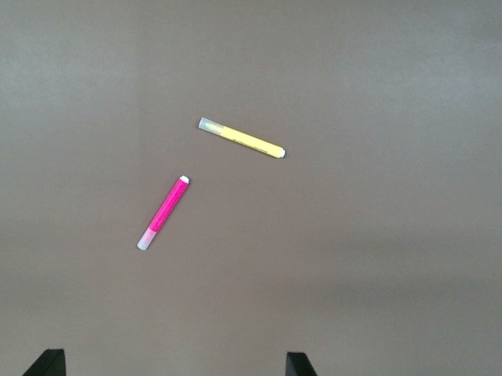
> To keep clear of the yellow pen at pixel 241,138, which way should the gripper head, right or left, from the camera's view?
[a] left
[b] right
a
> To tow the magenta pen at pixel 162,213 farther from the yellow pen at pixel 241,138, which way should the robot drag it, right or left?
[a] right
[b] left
b
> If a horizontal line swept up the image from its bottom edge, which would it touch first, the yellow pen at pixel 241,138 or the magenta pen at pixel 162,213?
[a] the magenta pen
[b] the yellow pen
a
